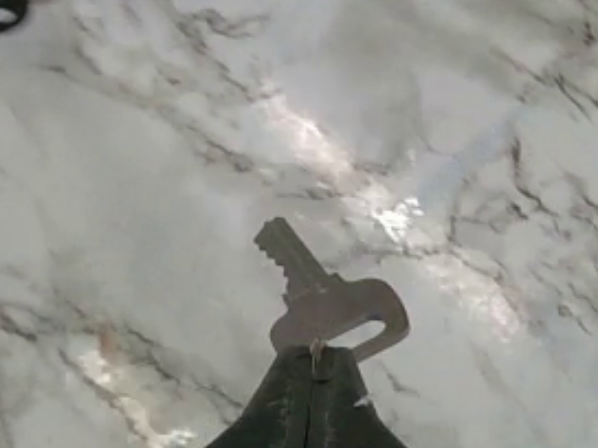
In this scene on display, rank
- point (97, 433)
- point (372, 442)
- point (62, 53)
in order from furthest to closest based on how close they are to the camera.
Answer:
point (62, 53) > point (97, 433) > point (372, 442)

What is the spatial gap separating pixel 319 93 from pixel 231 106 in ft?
0.111

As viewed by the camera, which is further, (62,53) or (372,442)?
(62,53)

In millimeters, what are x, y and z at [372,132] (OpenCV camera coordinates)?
(27, -33, 313)

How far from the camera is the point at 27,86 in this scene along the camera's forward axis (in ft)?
1.157

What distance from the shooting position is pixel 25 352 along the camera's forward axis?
32.2 centimetres

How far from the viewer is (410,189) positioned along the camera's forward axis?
0.996 ft

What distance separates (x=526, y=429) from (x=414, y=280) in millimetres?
62

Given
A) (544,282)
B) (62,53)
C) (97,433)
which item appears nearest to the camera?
(544,282)

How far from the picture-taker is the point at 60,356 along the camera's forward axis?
319 millimetres

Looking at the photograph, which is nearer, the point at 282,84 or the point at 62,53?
the point at 282,84

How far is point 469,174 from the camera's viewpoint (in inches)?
11.81

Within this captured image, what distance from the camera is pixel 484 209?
0.295 metres

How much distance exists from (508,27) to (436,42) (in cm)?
2.7

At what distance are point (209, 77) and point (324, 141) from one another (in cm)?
5.3

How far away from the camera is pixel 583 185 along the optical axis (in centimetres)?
29.0

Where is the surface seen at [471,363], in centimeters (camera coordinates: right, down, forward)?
(5.7, 4.6, 28.3)

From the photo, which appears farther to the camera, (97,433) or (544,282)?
(97,433)

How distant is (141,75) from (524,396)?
0.188 m

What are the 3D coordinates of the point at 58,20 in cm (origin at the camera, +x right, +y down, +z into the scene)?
(-9.7, -8.2, 35.7)

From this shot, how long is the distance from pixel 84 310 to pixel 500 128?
164mm

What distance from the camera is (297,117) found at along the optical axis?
321 millimetres

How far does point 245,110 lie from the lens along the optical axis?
1.074ft
